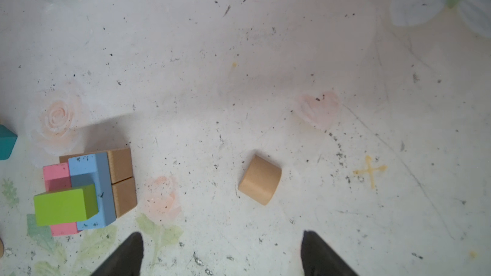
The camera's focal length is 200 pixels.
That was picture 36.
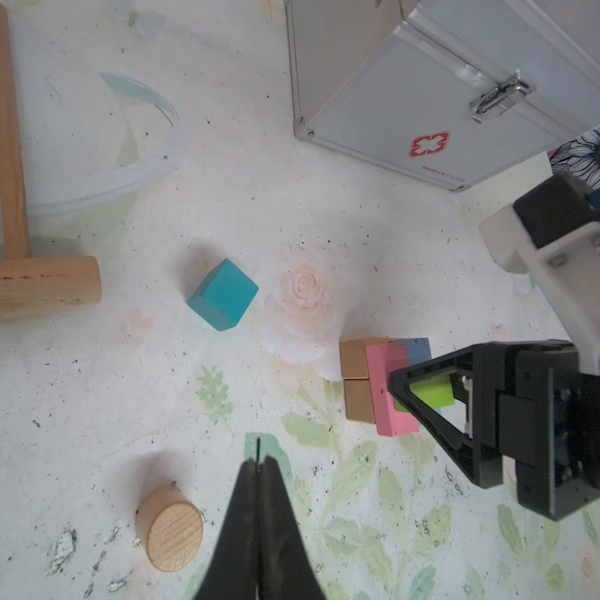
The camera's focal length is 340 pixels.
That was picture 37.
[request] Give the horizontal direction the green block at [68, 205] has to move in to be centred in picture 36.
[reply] right
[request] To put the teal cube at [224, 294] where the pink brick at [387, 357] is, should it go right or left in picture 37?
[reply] right
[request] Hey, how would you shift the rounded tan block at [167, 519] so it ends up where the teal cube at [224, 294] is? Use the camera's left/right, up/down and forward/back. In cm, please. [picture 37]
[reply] 2 to the right, then 11 up, then 4 forward
